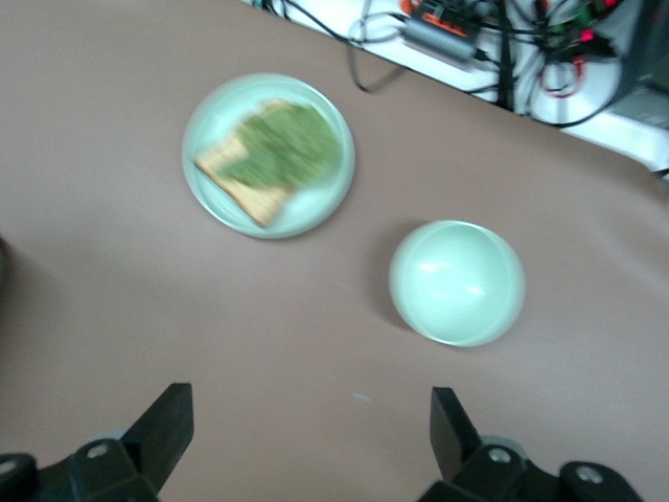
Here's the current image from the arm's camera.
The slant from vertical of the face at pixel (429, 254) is 59 degrees.
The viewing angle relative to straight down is 7 degrees.
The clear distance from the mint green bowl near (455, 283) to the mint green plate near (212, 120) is 0.09 meters.
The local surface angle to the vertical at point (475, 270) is 62 degrees.
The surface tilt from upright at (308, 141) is 84 degrees.
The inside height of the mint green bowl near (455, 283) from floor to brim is 0.03 meters.
